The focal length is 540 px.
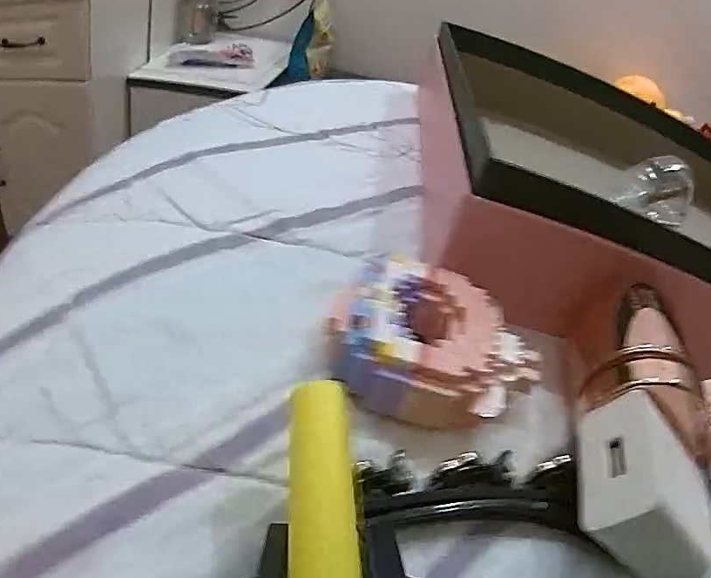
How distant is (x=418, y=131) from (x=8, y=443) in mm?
276

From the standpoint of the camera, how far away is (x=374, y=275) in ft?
0.53

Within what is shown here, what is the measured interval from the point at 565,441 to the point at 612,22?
1.39m

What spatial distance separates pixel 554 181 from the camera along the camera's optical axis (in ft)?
0.54

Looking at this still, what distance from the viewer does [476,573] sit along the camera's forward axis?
0.12 m

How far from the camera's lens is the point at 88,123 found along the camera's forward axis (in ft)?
3.16

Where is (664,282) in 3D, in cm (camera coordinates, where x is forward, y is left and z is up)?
(17.8, -11.5, 0.8)

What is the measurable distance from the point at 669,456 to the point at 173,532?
12.9 cm

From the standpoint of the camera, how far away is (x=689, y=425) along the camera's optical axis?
137 mm

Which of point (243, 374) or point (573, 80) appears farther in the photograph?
point (573, 80)

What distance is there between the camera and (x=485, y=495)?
0.418 feet

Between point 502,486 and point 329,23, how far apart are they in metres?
1.29

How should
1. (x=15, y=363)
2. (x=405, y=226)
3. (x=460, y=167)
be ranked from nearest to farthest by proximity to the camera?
(x=15, y=363)
(x=460, y=167)
(x=405, y=226)

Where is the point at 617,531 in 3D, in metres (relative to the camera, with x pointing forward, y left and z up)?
(0.111, -0.066, -0.056)

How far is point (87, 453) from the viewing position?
11.6 cm

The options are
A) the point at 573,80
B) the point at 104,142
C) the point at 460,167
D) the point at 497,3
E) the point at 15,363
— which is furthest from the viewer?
the point at 497,3

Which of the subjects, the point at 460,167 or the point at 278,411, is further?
the point at 460,167

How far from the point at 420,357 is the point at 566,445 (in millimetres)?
61

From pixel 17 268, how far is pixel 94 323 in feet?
0.15

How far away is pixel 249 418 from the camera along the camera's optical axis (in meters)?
0.14

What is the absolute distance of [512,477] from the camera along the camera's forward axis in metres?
0.14

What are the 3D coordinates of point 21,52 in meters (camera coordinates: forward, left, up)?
(0.851, 0.640, 0.514)

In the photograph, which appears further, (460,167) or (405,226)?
(405,226)
